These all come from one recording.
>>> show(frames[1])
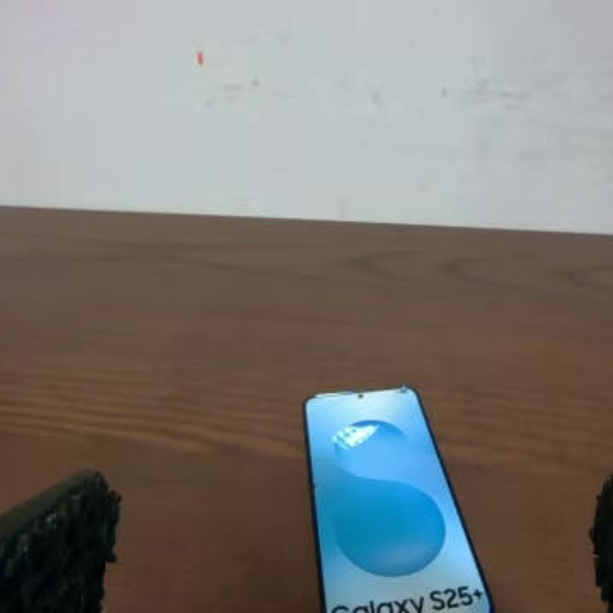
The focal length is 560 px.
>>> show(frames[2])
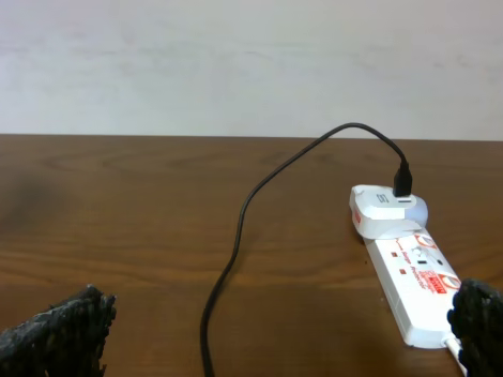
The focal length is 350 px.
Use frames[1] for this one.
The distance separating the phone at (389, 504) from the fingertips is 8.0 inches.
